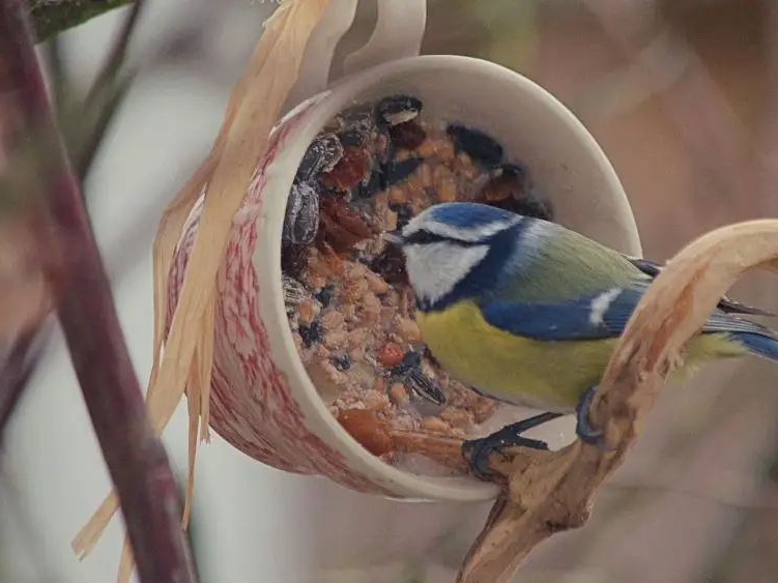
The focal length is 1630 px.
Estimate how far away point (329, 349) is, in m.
0.37
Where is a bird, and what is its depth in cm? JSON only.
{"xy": [550, 317], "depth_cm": 36.2}
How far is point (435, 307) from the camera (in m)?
0.37
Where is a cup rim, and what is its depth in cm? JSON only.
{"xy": [274, 274], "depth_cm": 32.7}
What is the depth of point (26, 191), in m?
0.24
